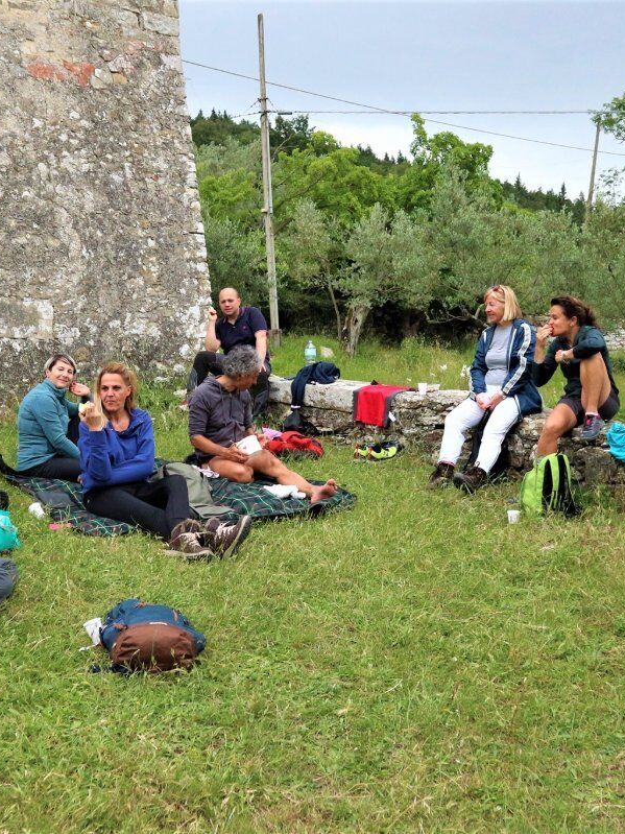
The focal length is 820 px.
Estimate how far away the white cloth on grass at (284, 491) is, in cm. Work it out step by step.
Edges: (263, 487), (306, 496)
True size ~ 32.5 cm
Size in pixels = sqrt((306 - 263)**2 + (496 - 487)**2) = 44 px
Depth = focal length * true size / size in pixels = 820 * 32.5 / 44 = 605.7 cm
